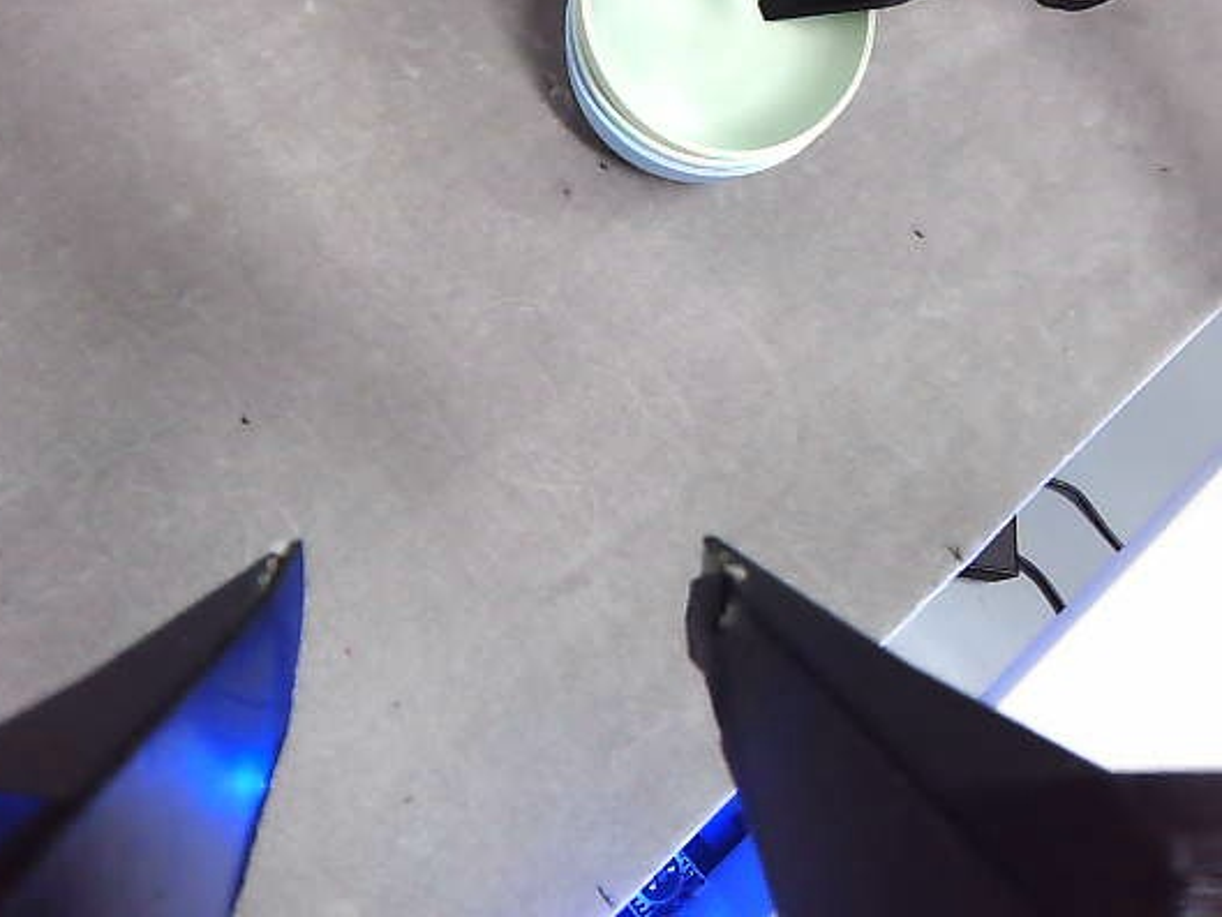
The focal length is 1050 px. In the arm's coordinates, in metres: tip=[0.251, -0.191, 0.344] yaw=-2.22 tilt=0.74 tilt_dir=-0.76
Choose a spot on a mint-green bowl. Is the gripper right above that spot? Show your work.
Mint-green bowl: at (721, 84)
Spot straight below the gripper: (425, 737)
Gap right in the image ≈ 0.137 m
Gap up in the image ≈ 0.300 m
Image right, in the arm's axes = (cos(yaw), sin(yaw)) = (cos(-2.22), sin(-2.22)) = (-0.605, -0.797)
Image up, in the arm's axes = (-sin(yaw), cos(yaw)) = (0.797, -0.605)
Move = gap right · image right + gap up · image up = 0.137 · (-0.605, -0.797) + 0.300 · (0.797, -0.605) = (0.156, -0.291) m
Target = tip + move = (0.251, -0.191) + (0.156, -0.291) = (0.407, -0.482) m
Length of the move = √(0.156² + (-0.291)²) = 0.330 m
Lined up (within 0.02 m)? 0.330 ≥ 0.02, so no
